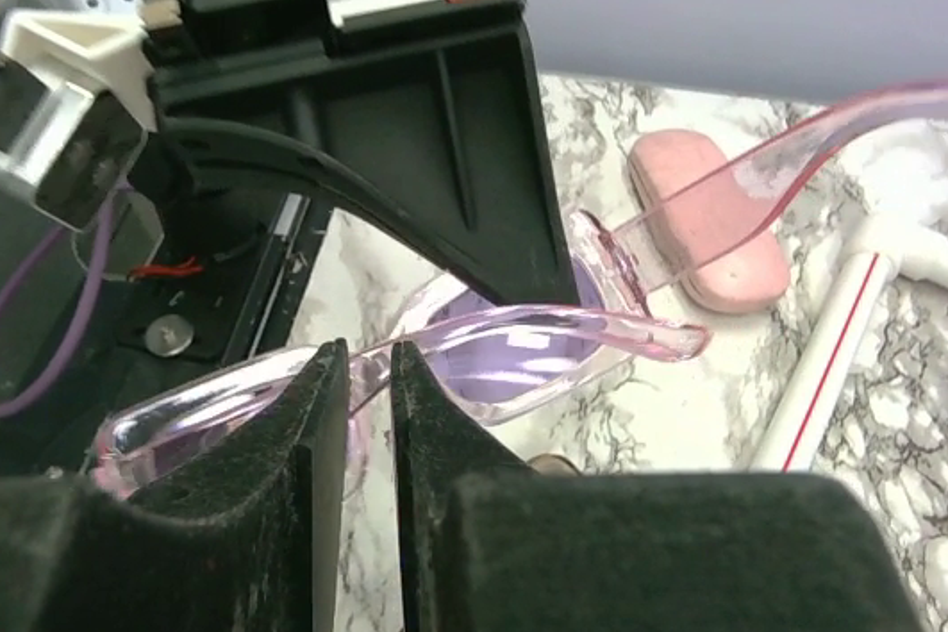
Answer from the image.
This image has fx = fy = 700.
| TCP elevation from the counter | 23.8 cm |
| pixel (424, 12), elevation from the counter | 27.2 cm |
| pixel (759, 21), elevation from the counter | 4.1 cm |
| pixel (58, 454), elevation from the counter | 0.0 cm |
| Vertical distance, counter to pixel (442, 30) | 26.5 cm |
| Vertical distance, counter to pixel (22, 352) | 0.0 cm |
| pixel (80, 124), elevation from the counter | 23.9 cm |
